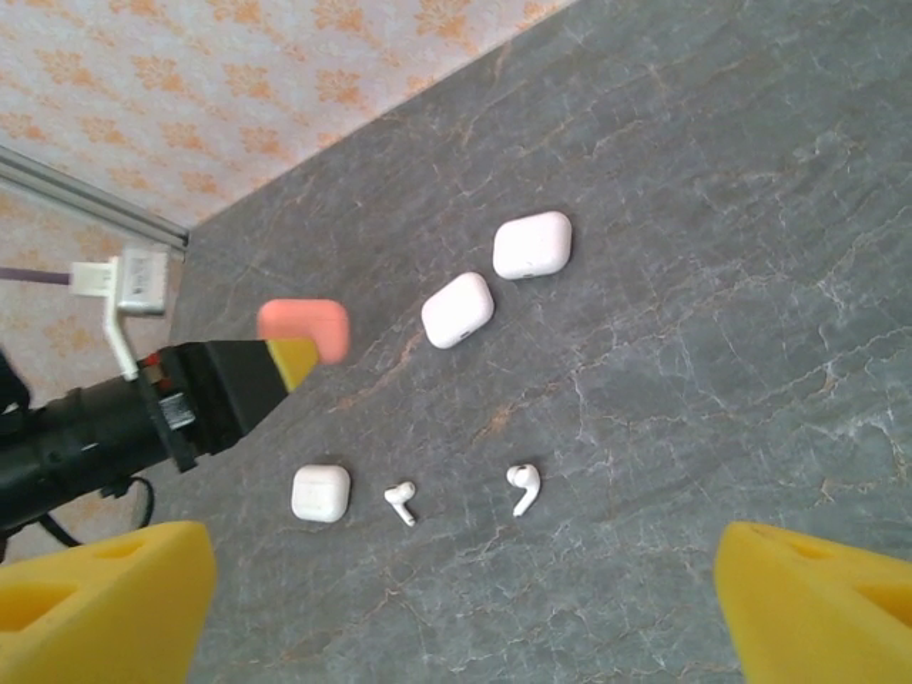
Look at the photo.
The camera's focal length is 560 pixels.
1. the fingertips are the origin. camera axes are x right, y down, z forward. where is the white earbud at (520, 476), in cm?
[3.7, 5.2, 25.6]
